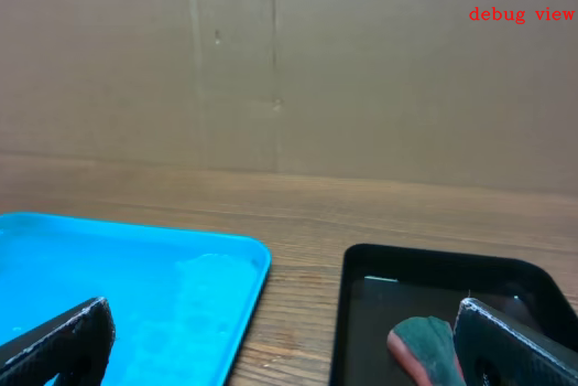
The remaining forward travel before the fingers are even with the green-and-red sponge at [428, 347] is 4.8 inches.
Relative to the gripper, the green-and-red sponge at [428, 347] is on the right.
